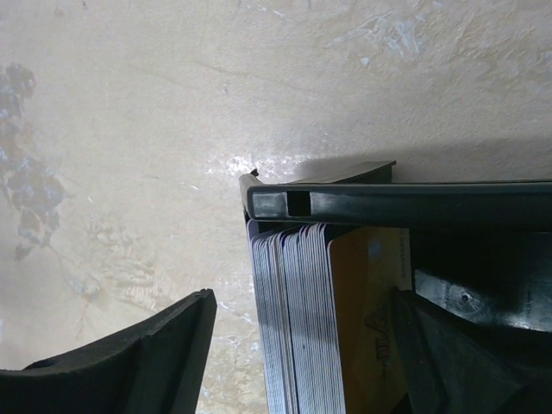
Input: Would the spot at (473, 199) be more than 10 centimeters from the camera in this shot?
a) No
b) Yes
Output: a)
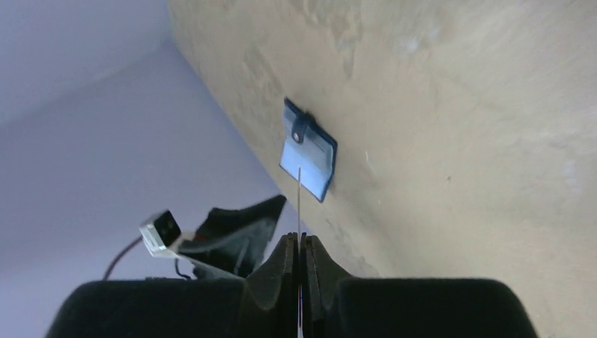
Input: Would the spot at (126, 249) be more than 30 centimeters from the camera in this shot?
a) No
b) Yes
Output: b)
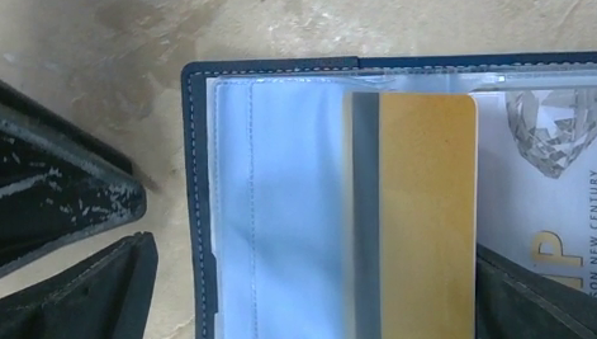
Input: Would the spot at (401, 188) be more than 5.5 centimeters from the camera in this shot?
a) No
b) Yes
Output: b)
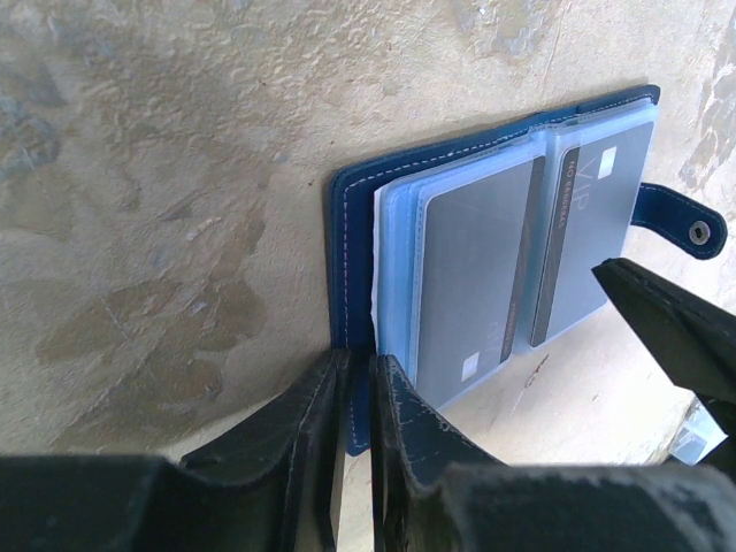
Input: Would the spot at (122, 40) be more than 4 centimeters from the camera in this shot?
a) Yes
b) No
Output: a)
